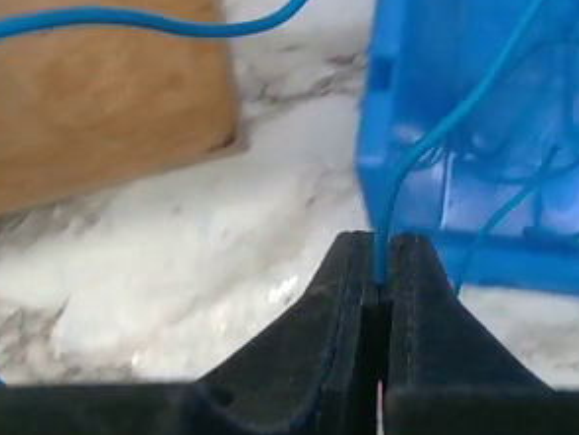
> What's the depth to point (x=71, y=6)? Spell it out.
forty centimetres
> For this image, determine the depth of point (x=327, y=16). Spell it out.
thirty-seven centimetres
> Point (x=327, y=16) is how far from point (x=71, y=6)? Spell it out.
thirteen centimetres
> What depth does the camera see point (x=333, y=130) at? Spell it out.
thirty-seven centimetres
> How far back from the lens is point (x=8, y=144)? Spell it out.
forty-one centimetres
